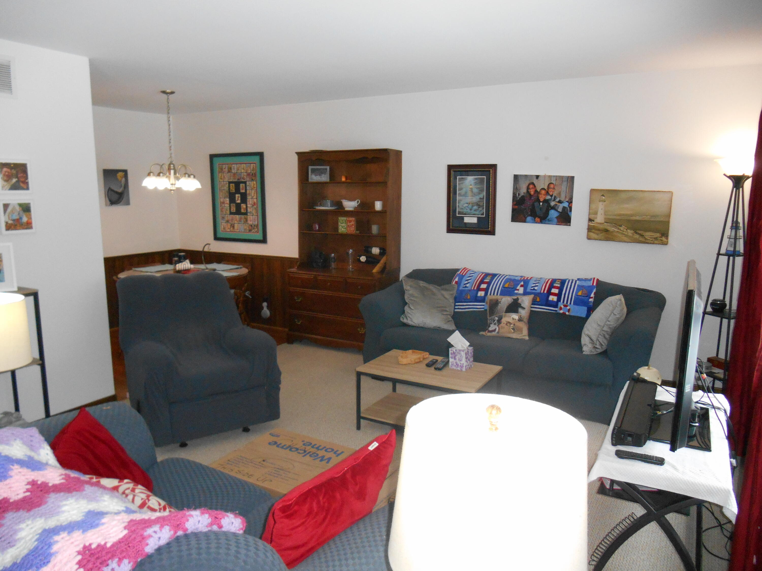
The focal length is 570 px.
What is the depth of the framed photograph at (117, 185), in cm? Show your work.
Opposite edges: (115, 169), (117, 205)
True size ≈ 40.1 cm
Apparent size = √((117 − 115)² + (205 − 169)²) = 36 px
Depth = focal length × true size ÷ apparent size = 570 × 40.1 ÷ 36 = 634.9 cm
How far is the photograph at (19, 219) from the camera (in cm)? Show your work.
Opposite edges: (16, 201), (16, 231)
True size ≈ 18.9 cm
Apparent size = 231 − 201 = 30 px
Depth = focal length × true size ÷ apparent size = 570 × 18.9 ÷ 30 = 359.1 cm
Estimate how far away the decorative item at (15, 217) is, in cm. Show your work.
Opposite edges: (17, 202), (17, 231)
True size ≈ 18.7 cm
Apparent size = 231 − 202 = 29 px
Depth = focal length × true size ÷ apparent size = 570 × 18.7 ÷ 29 = 367.6 cm
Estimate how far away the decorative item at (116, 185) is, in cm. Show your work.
Opposite edges: (115, 169), (117, 205)
True size ≈ 40.1 cm
Apparent size = √((117 − 115)² + (205 − 169)²) = 36 px
Depth = focal length × true size ÷ apparent size = 570 × 40.1 ÷ 36 = 634.9 cm
